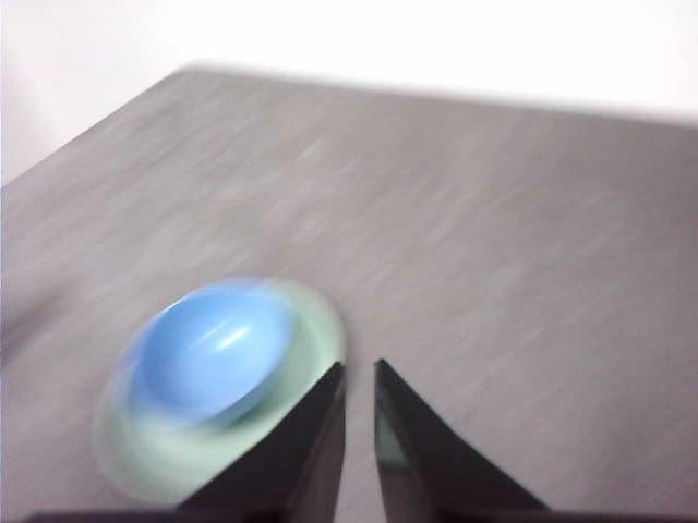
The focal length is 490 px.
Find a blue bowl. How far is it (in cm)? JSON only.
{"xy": [204, 360], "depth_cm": 46.4}
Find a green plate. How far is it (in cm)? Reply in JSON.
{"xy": [158, 467], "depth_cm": 41.1}
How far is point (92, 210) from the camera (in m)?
0.686
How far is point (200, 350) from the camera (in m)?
0.468
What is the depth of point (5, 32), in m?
1.213
